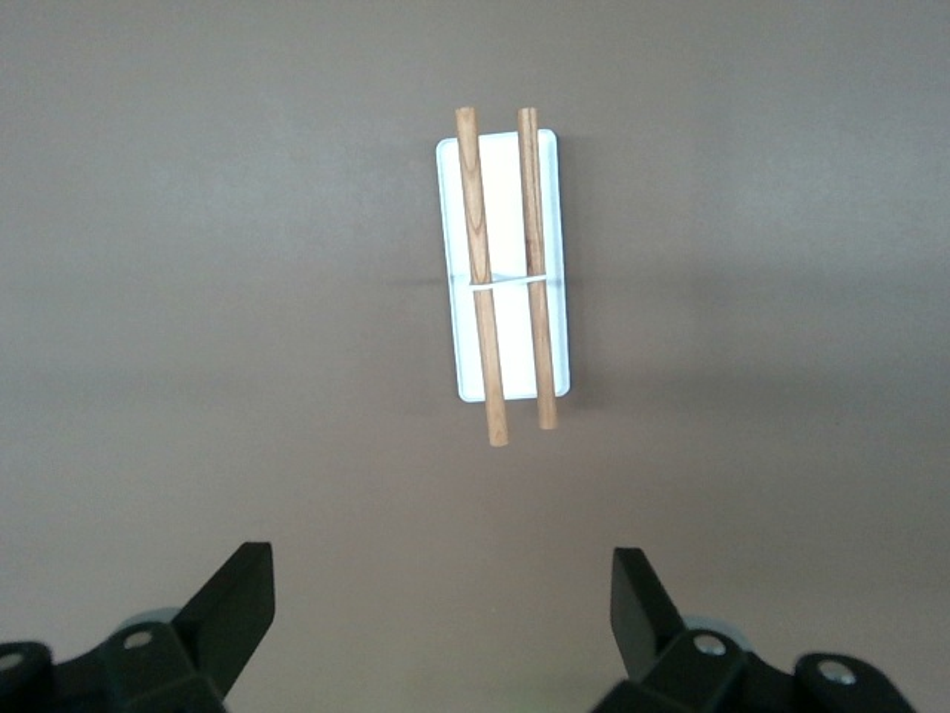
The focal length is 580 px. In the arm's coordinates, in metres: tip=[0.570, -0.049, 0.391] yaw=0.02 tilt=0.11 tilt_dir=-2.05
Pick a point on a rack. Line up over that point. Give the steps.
Rack: pixel (503, 266)
Where the gripper would land: (484, 380)
Error right in the image ≈ 0.015 m
Error up in the image ≈ 0.080 m
Image right, in the arm's axes = (cos(yaw), sin(yaw)) = (cos(0.02), sin(0.02)) = (1.000, 0.020)
Image up, in the arm's axes = (-sin(yaw), cos(yaw)) = (-0.020, 1.000)
Move = error right × image right + error up × image up = 0.015 × (1.000, 0.020) + 0.080 × (-0.020, 1.000) = (0.013, 0.080) m
New position = tip + move = (0.570, -0.049) + (0.013, 0.080) = (0.583, 0.031) m
Distance to move = √(0.013² + 0.080²) = 0.081 m
Lined up before moving (within 0.02 m)? 0.081 ≥ 0.02, so no
